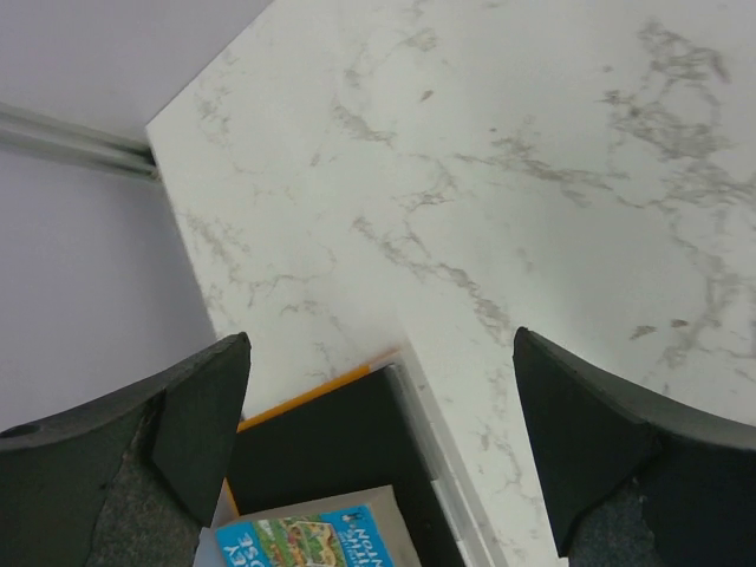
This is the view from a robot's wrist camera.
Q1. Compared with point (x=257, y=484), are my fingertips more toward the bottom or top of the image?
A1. top

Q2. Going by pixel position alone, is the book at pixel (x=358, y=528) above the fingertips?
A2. no

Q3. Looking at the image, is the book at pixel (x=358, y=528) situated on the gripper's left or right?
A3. left

